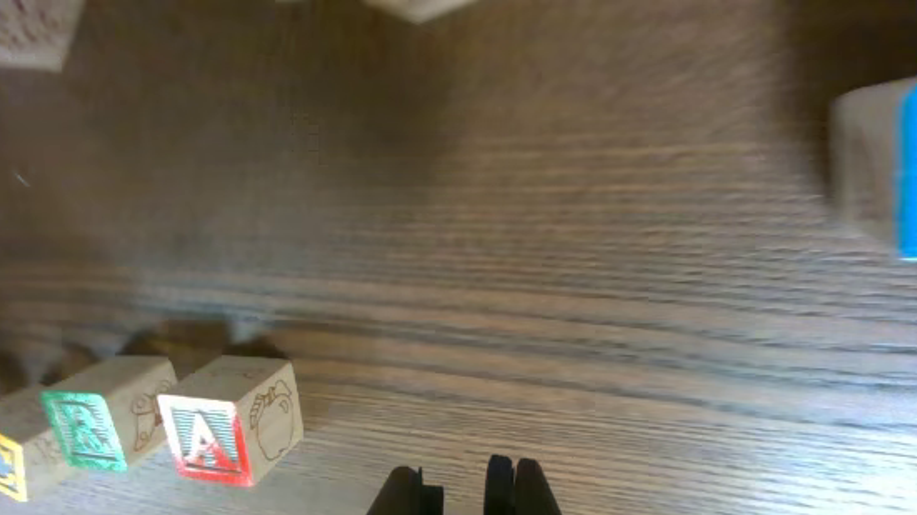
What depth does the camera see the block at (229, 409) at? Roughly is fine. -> 0.16 m.
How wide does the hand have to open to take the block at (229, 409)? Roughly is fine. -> 0.04 m.
